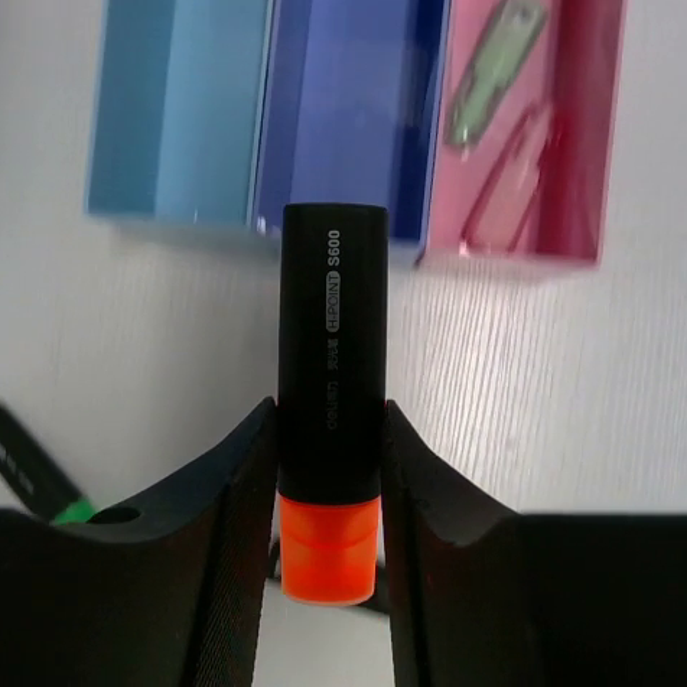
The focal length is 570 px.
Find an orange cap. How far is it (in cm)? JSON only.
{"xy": [328, 550], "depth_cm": 13.9}
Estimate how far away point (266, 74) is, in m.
0.240
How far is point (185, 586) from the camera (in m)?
0.059
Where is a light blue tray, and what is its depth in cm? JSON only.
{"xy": [173, 110], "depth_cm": 30.9}
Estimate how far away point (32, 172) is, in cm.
31.5
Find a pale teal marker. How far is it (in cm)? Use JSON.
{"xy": [491, 65], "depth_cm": 29.2}
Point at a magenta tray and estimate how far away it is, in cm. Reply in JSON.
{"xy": [572, 139], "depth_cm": 28.4}
